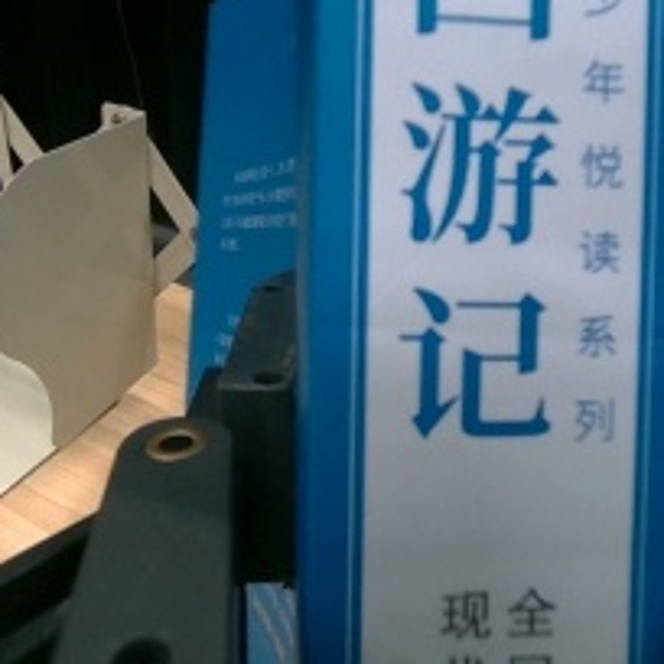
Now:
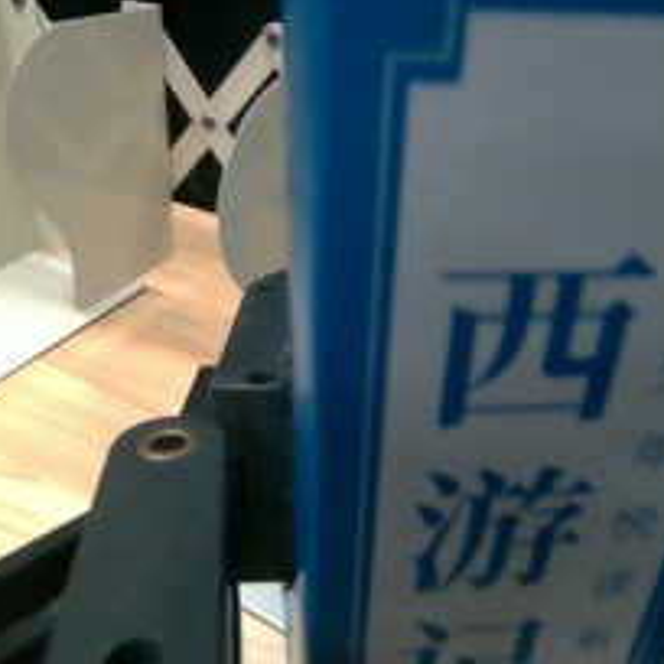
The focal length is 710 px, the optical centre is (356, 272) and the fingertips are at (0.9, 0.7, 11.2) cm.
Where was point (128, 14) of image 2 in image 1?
[115, 127]
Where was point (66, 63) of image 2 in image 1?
[53, 182]
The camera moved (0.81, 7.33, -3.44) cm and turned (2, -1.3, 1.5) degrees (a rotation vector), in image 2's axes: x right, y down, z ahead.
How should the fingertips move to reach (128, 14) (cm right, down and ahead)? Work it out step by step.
In image 1: (115, 127)
Lens distortion: small
Without the rotation = (115, 127) rotated by (-2, 1.3, -1.5) degrees = (131, 160)
Shift in y = 160 - 14 = 146 px
Pixels from centre = 160 - 272 = -112 px
Depth = (focal length * move down - pixels from centre * move ahead) / shift = (710 * 7.33 - (-112) * (-3.44)) / 146 = (5204.3 - 385.28) / 146 = 4819.02 / 146 = 33.0 cm
Right of the camera = (x - centre x) * depth / focal length = (128 - 356) * 33.0 / 710 = -10.6 cm
Down from the camera = (y - centre y) * depth / focal length = (14 - 272) * 33.0 / 710 = -12.0 cm
From the fingertips = (right, down, depth) - fingertips = (-10.6, -12.0, 33.0) - (0.9, 0.7, 11.2) = (-11.5, -12.7, 21.8) cm
Would the fingertips close on that exact spot? no
